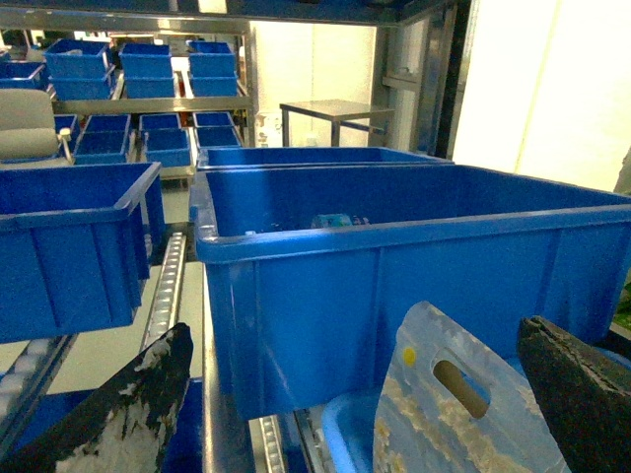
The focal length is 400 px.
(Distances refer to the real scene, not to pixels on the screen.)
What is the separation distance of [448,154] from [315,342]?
68.2 cm

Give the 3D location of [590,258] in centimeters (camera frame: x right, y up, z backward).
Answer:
(27.7, -1.6, -41.4)

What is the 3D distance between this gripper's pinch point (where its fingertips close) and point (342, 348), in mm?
252

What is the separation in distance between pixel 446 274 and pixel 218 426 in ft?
0.775

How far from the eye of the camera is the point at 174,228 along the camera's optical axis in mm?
946

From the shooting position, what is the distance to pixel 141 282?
0.647 meters

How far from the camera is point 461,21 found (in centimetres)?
76.8

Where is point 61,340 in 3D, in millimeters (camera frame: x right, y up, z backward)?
(-360, -133, -532)

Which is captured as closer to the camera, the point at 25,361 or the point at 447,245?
the point at 447,245

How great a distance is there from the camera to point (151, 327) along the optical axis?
547 mm

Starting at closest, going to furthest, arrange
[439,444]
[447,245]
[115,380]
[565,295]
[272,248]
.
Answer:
[115,380]
[439,444]
[272,248]
[447,245]
[565,295]

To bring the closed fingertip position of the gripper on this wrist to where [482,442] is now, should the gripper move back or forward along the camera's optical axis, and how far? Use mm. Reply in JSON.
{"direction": "forward", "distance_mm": 90}

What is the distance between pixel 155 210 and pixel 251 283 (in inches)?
24.49

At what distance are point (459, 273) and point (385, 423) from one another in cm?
15.4

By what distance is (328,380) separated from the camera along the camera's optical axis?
350mm

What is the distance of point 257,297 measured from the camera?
11.66 inches

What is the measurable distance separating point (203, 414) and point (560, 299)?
1.238ft

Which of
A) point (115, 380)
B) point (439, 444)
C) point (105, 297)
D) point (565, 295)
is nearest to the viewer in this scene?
point (115, 380)

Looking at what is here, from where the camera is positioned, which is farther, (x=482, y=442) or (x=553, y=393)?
(x=482, y=442)

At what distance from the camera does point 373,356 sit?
0.354 m

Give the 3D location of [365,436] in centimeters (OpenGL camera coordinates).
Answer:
(3.3, -16.4, -33.3)

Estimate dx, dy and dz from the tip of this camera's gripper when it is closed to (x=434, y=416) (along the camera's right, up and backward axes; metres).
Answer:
(0.052, -0.076, -0.123)

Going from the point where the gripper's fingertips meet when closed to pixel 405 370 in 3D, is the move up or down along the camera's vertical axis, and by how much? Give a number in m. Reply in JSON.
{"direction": "down", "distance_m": 0.057}

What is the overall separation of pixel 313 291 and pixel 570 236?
0.268 metres

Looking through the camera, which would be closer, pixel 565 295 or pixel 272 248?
pixel 272 248

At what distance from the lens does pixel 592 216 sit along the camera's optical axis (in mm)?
381

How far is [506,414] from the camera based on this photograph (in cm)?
18.3
